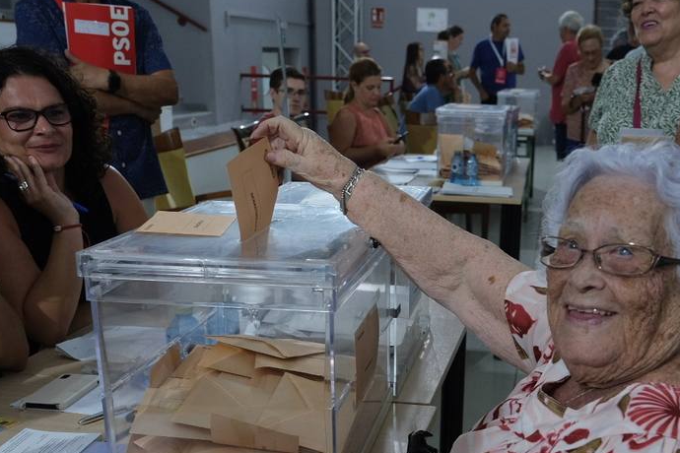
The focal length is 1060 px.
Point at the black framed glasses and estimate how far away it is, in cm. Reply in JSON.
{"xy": [605, 256], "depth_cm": 114.8}
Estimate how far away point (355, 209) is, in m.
1.48
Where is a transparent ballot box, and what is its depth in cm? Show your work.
Pixel: (244, 355)
Opposite edges: (98, 347), (388, 365)
Size in pixels = √((388 - 98)² + (365 - 347)²) = 291 px
Actual size ≈ 34.1 cm
Depth = focal length × actual size / size in pixels = 1060 × 34.1 / 291 = 124.2 cm
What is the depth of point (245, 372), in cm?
123.0
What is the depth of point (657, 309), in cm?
114.4
